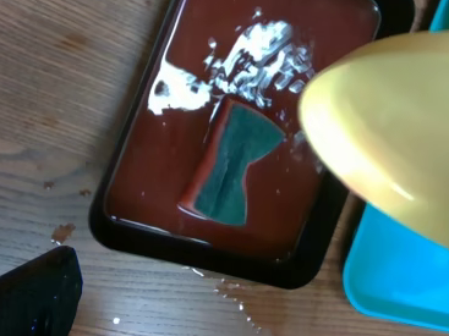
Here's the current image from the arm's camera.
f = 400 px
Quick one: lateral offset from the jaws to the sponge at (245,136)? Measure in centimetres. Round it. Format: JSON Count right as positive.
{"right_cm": -2}
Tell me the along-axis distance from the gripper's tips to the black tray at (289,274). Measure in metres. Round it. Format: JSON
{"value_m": 0.19}
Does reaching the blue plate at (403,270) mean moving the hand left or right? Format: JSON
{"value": "right"}
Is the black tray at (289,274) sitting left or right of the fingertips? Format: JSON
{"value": "right"}
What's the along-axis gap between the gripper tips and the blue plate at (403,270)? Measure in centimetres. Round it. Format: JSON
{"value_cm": 24}
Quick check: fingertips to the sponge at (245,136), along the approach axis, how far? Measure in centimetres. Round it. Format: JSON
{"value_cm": 22}
